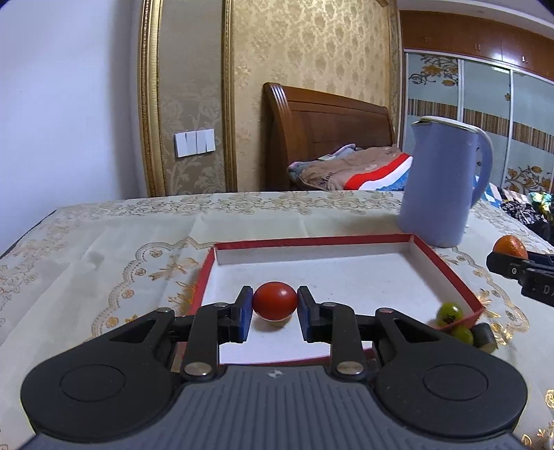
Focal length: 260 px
> Work out whether the small glossy red tomato near (274, 300) or the embroidered cream tablecloth near (104, 242) is the more distant one. Format: JSON
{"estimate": "embroidered cream tablecloth"}
> Say whether the dark chunk near (483, 336) is located less than 14 in from the camera that shot this. Format: JSON
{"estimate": true}
> Can you tell how far the shallow red-rimmed cardboard tray near (369, 277) is from the camera? (in inches) Format: JSON
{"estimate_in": 13.4}
